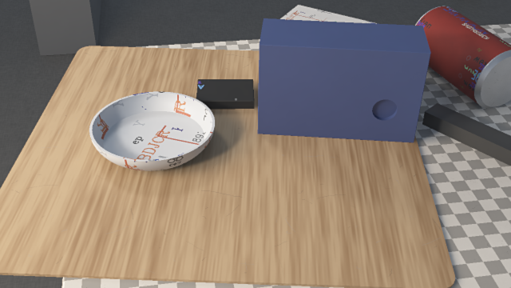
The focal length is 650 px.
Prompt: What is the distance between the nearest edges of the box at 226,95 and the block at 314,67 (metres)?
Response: 0.007 meters

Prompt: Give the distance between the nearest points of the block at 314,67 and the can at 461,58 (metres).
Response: 0.059 meters

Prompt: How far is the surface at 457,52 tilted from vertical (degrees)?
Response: 31 degrees

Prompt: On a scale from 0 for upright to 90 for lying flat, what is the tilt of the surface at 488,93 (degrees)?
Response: 0 degrees

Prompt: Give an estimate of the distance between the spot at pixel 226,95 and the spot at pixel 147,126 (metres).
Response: 0.089 meters

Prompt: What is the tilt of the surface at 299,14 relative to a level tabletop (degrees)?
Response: 0 degrees

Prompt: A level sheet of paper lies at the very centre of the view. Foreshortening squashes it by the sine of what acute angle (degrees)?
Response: 36 degrees

